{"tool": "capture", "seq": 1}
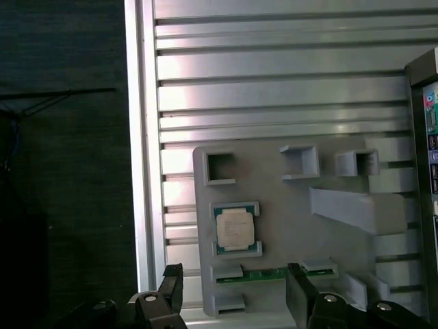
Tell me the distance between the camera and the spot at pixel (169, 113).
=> 35cm.
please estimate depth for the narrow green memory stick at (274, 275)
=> 32cm.
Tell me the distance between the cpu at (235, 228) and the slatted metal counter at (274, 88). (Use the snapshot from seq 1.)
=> 18cm.
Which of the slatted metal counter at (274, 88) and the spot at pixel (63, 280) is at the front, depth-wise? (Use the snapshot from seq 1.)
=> The slatted metal counter at (274, 88).
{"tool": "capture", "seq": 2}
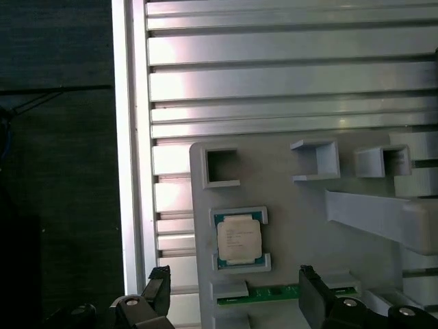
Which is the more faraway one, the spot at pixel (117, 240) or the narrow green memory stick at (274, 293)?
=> The spot at pixel (117, 240).
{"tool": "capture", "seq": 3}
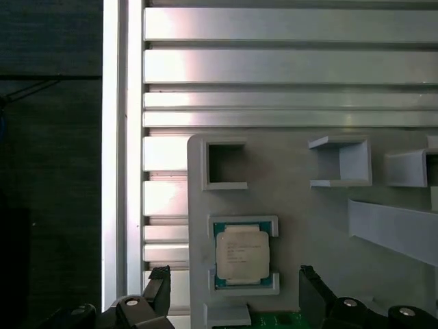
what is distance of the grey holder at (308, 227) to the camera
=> 24cm.
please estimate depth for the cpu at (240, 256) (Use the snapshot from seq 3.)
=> 22cm.
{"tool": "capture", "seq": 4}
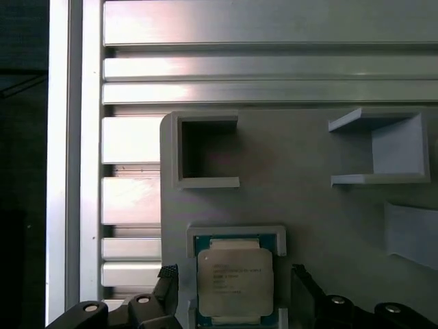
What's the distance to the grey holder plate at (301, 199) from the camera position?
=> 17cm.
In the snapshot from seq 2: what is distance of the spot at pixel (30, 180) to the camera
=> 113cm.
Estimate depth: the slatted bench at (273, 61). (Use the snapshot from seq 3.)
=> 25cm.
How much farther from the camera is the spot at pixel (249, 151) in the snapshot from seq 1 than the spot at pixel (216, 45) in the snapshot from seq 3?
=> 9cm.
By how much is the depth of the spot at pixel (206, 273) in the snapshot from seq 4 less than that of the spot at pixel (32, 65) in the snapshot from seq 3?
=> 96cm.
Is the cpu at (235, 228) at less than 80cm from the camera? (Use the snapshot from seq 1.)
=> Yes.
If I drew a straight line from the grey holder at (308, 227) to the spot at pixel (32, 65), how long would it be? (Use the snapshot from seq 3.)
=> 131cm.
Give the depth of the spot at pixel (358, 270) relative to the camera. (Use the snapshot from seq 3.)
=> 24cm.
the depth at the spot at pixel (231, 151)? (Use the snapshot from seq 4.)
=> 17cm.
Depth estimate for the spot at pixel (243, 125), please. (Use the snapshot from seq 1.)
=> 35cm.
